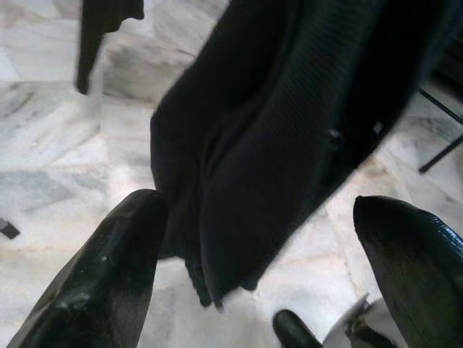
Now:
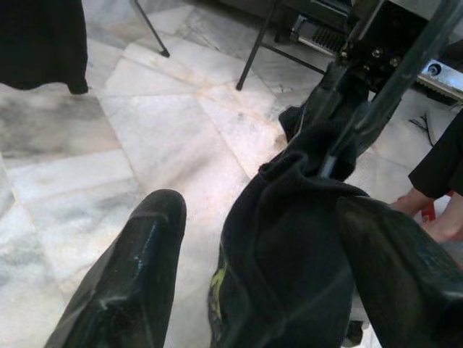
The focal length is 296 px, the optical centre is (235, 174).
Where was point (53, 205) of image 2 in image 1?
[128, 146]
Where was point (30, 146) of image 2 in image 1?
[127, 90]
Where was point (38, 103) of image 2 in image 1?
[145, 56]
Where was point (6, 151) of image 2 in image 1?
[106, 88]
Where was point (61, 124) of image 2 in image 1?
[158, 79]
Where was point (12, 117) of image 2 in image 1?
[121, 61]
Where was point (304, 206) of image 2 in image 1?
moved
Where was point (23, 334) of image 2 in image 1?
[70, 247]
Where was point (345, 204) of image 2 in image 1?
on the gripper
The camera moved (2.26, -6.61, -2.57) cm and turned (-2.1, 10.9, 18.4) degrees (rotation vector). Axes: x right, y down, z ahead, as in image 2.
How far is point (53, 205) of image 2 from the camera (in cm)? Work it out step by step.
Same point in image 1: (128, 146)
Lens distortion: small
Corrected for the turn = (128, 146) rotated by (2.1, -10.9, -18.4) degrees = (54, 180)
Shift in y = 180 - 205 = -25 px
Pixels from centre = 180 - 174 = 6 px
Depth = (focal length · move down - pixels from centre · move ahead) / shift = (296 · (-6.61) - 6 · (-2.57)) / (-25) = (-1956.56 - (-15.42)) / (-25) = -1941.14 / (-25) = 77.6 cm
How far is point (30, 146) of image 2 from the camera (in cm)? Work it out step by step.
Same point in image 1: (127, 90)
Lens distortion: small
Corrected for the turn = (127, 90) rotated by (2.1, -10.9, -18.4) degrees = (31, 122)
Shift in y = 122 - 146 = -24 px
Pixels from centre = 122 - 174 = -52 px
Depth = (focal length · move down - pixels from centre · move ahead) / shift = (296 · (-6.61) - (-52) · (-2.57)) / (-24) = (-1956.56 - 133.64) / (-24) = -2090.2 / (-24) = 87.1 cm
